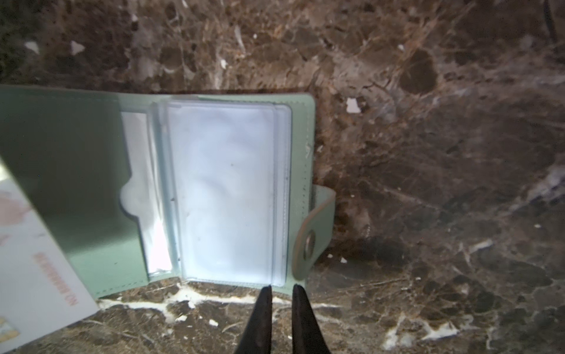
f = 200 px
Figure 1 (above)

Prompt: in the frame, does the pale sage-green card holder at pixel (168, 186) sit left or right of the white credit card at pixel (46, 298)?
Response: right

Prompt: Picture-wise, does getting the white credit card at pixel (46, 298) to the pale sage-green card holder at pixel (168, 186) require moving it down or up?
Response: up

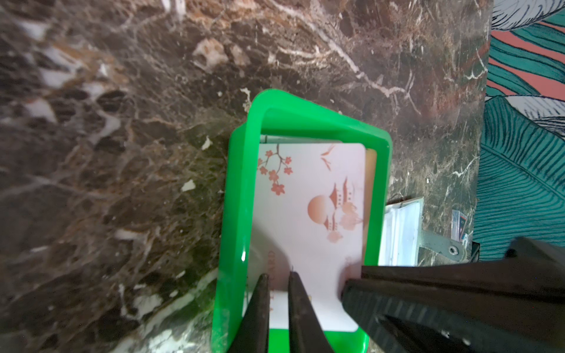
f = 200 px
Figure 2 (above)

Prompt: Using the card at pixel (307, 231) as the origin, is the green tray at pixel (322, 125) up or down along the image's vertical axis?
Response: up

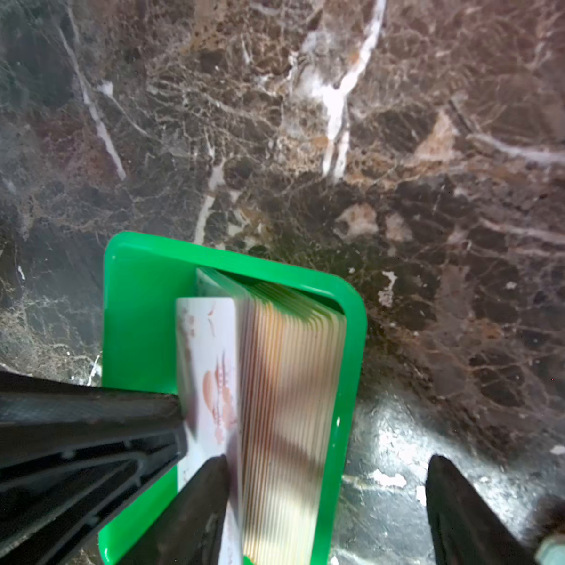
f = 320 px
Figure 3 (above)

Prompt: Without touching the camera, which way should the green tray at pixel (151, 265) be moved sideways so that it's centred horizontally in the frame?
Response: right

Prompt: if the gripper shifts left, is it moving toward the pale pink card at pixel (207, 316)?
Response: yes

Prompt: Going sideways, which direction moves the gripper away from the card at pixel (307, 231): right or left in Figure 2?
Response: left

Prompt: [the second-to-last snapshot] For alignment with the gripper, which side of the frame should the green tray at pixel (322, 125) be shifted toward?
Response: left

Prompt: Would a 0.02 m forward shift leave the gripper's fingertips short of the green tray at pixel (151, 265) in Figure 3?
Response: yes

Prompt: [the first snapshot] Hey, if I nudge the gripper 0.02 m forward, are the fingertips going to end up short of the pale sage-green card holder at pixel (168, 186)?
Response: yes

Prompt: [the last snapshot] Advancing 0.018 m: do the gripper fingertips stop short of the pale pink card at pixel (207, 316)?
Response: yes

